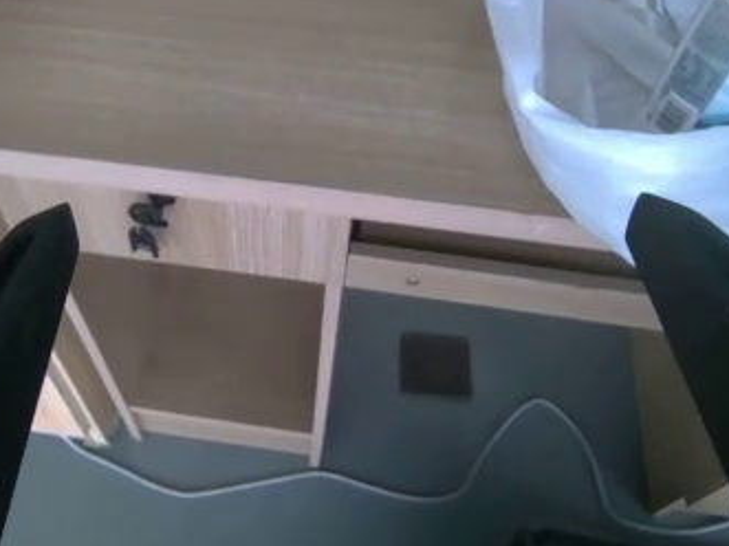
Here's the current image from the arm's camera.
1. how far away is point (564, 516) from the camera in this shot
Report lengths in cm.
Roughly 108.3 cm.
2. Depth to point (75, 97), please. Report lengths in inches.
Roughly 19.7 in.
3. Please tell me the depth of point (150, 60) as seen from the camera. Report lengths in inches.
Roughly 20.9 in.
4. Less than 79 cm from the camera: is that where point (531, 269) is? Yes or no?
Yes.
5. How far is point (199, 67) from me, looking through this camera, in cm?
Roughly 53.1 cm.
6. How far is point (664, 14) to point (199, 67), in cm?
Roughly 37.0 cm.
